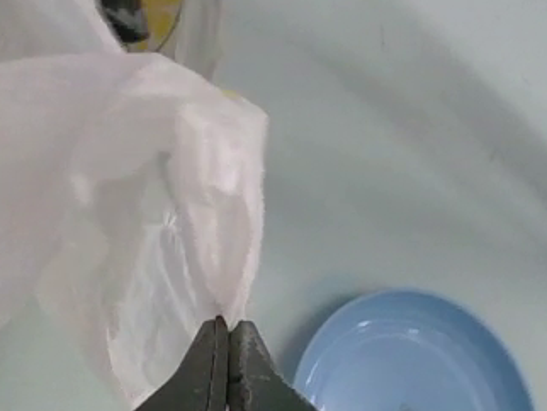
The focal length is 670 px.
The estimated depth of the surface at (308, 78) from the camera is 0.533 metres.
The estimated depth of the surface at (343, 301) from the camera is 0.474 metres.
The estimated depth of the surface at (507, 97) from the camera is 0.621 metres.
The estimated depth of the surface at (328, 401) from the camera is 0.435 metres.
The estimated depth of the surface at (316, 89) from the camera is 0.534 metres.
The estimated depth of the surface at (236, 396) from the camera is 0.099 metres.
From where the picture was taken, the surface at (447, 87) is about 0.594 metres away.
